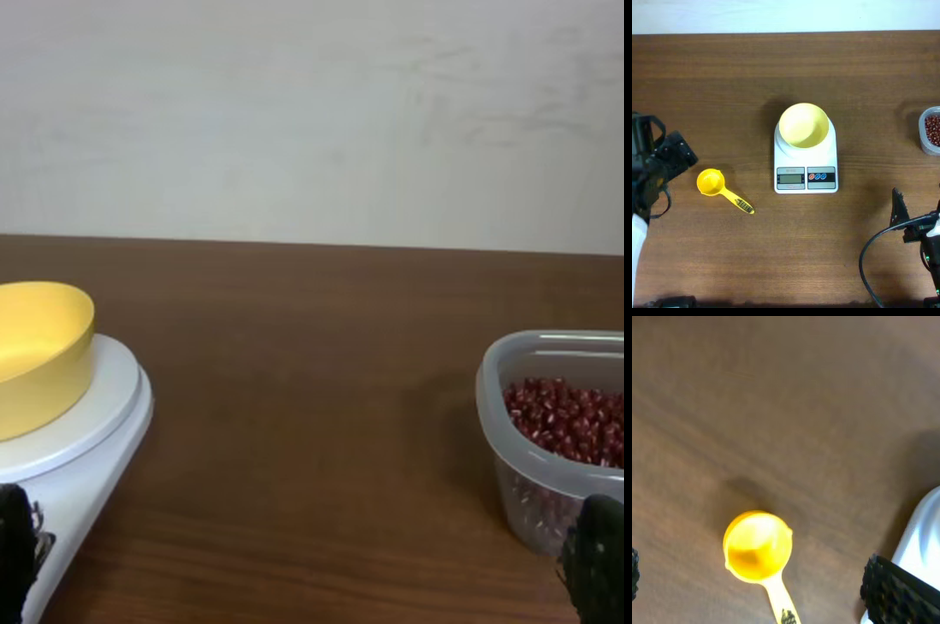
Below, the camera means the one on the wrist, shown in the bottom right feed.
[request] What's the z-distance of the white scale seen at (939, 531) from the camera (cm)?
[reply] About 32.1 centimetres.
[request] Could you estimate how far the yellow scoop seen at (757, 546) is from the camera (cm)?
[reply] About 27.8 centimetres.
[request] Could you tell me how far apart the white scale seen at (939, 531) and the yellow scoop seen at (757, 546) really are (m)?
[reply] About 0.200 metres.
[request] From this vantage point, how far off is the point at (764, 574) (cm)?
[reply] About 26.7 centimetres.
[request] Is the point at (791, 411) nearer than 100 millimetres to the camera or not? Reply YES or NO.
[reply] NO.
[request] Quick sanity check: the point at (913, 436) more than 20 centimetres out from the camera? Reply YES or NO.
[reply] YES.
